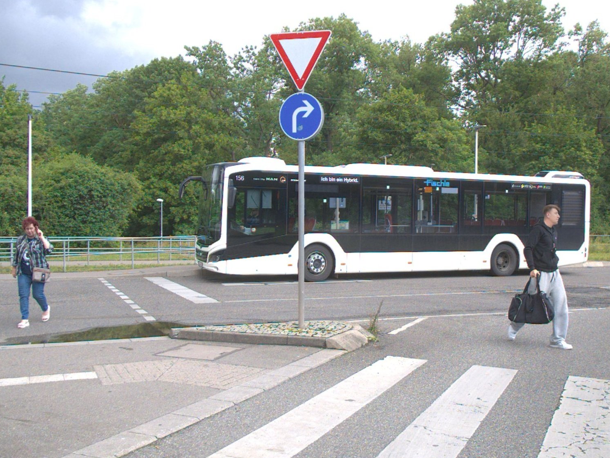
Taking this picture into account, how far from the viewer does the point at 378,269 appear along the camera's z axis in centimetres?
1772

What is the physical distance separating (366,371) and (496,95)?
76238 mm

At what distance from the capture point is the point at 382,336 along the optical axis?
884cm

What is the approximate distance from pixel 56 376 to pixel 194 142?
57991 mm

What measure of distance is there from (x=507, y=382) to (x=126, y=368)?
3.83 metres

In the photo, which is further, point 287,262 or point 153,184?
point 153,184

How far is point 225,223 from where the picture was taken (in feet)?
53.1

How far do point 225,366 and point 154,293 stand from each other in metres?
7.33

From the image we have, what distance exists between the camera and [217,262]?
16.3m

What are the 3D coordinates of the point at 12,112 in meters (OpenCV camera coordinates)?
(-24.23, -9.20, 56.12)

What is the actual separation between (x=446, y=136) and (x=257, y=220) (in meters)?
30.4

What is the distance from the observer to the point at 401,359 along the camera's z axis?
7343mm

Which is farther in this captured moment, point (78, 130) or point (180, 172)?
point (78, 130)

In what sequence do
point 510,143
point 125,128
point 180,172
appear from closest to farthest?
point 180,172
point 510,143
point 125,128

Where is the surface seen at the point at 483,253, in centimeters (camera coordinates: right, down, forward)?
(519, 67, 1892)

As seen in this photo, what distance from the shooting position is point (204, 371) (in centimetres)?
669

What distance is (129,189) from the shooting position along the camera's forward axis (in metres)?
40.5

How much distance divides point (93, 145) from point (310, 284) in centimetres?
6670

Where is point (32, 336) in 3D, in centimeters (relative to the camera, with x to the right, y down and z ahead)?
(-361, 136, 895)

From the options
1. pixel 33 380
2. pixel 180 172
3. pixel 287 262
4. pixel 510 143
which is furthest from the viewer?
pixel 510 143

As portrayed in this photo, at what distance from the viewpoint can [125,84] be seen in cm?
7440

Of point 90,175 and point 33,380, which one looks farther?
point 90,175

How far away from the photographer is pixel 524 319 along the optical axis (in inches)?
319
